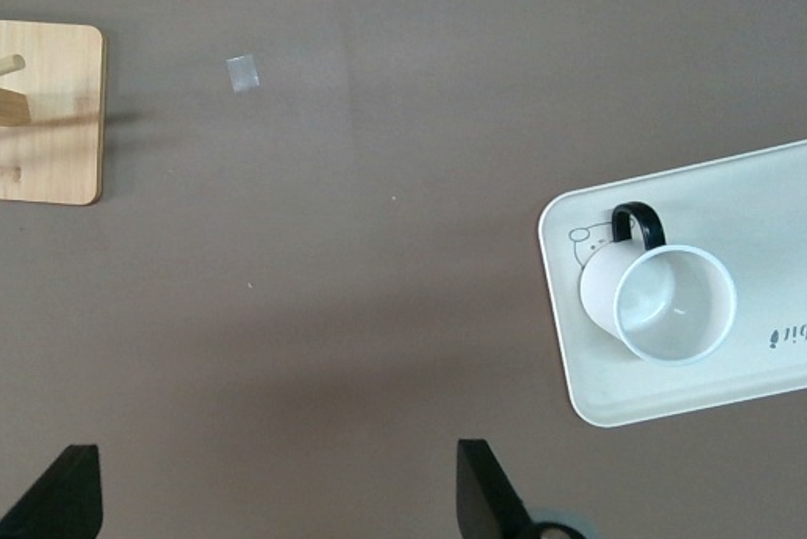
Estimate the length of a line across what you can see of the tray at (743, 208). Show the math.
Real size ≈ 21.8 cm
Opposite edges: (672, 170), (719, 404)
Size in the image = √((719 - 672)² + (404 - 170)²) = 239 px
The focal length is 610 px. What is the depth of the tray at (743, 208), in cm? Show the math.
Distance from the camera = focal length × real size / size in the image = 610 × 21.8 / 239 = 55.6 cm
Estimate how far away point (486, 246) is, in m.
0.546
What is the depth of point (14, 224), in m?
0.559
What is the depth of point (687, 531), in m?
0.558
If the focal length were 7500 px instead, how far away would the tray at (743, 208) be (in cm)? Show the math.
Distance from the camera = focal length × real size / size in the image = 7500 × 21.8 / 239 = 684.1 cm
